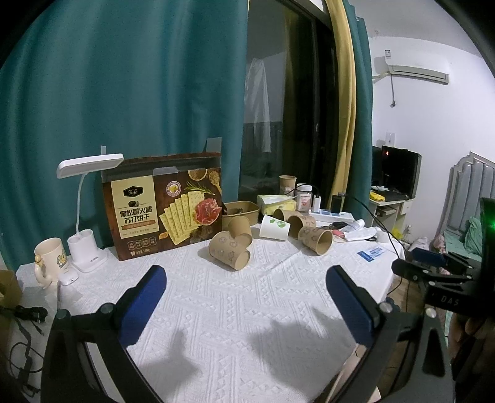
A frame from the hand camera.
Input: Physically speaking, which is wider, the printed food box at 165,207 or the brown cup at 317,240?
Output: the printed food box
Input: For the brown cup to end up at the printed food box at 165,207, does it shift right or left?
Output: left
